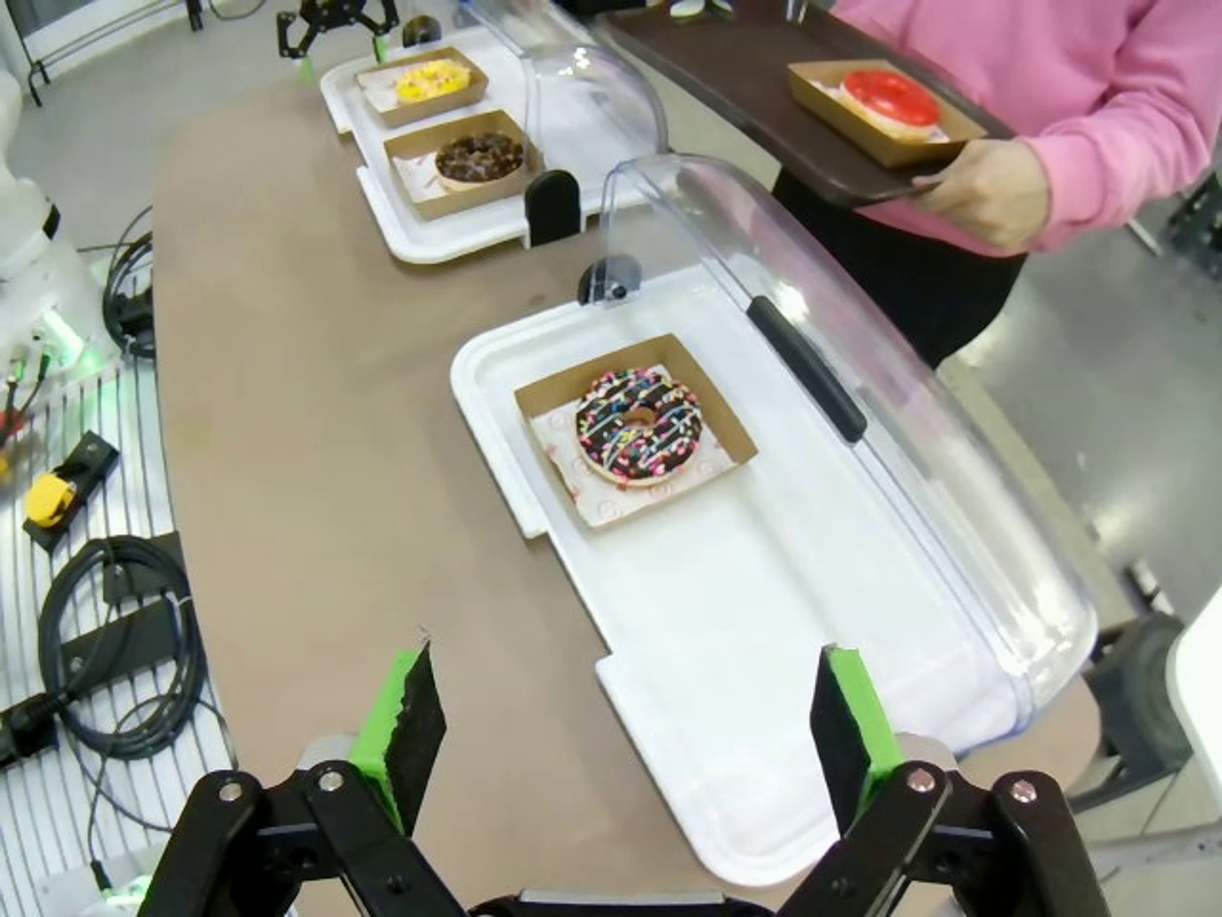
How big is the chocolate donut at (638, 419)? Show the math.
True span ≈ 9.2 cm
Opposite edges: (575, 426), (701, 426)
Apparent span = 701 - 575 = 126 px
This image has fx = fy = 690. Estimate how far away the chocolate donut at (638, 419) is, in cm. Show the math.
Distance = focal length * true span / apparent span = 690 * 9.2 / 126 = 50.4 cm
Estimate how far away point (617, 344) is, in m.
0.569
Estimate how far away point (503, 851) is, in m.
0.391
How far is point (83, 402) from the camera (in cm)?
70.2
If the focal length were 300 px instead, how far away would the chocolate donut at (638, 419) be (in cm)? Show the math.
Distance = focal length * true span / apparent span = 300 * 9.2 / 126 = 21.9 cm
